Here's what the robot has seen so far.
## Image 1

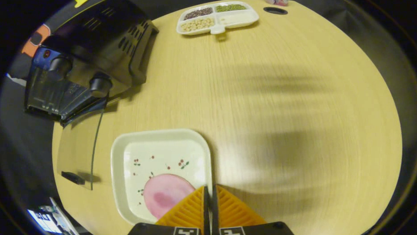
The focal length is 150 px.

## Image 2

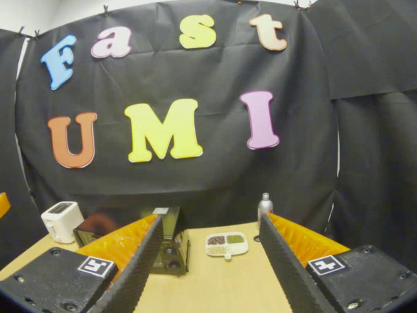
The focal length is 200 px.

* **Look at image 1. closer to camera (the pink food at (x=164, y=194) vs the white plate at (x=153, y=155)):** pink food
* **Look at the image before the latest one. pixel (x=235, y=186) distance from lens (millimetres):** 127
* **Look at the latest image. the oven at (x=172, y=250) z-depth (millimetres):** 475
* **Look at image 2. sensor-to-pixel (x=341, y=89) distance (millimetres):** 732
